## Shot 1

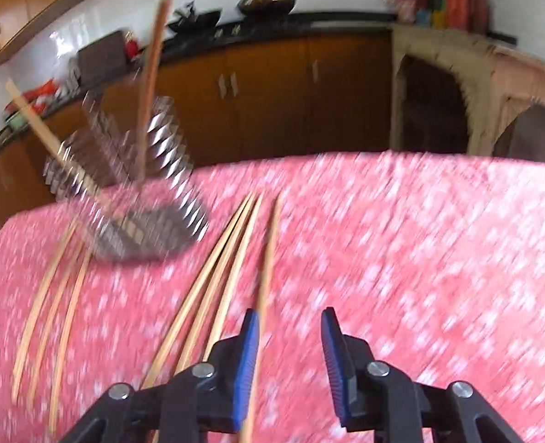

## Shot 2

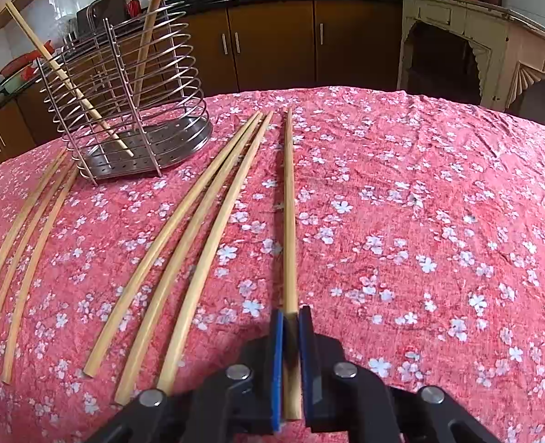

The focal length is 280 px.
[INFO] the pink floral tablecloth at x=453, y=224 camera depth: 16 cm
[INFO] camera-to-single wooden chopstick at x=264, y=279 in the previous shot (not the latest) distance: 23 cm
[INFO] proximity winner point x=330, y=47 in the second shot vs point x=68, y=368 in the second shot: point x=68, y=368 in the second shot
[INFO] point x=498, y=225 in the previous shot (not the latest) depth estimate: 24 cm
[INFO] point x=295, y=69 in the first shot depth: 116 cm
